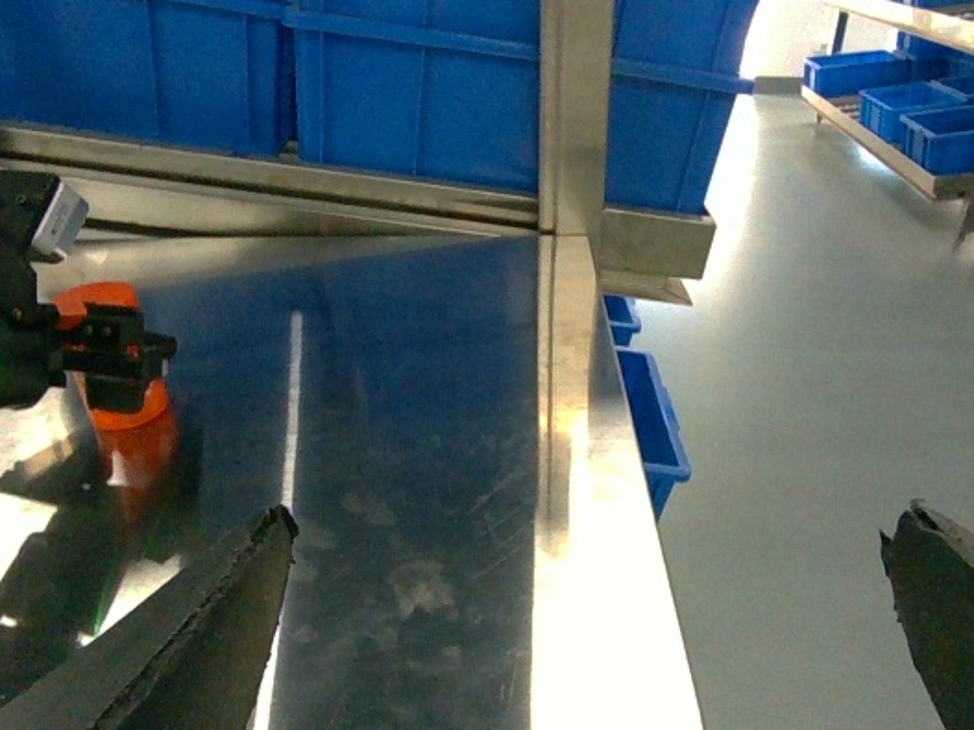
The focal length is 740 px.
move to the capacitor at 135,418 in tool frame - left: 25.8 cm, down: 19.5 cm, forward: 30.4 cm
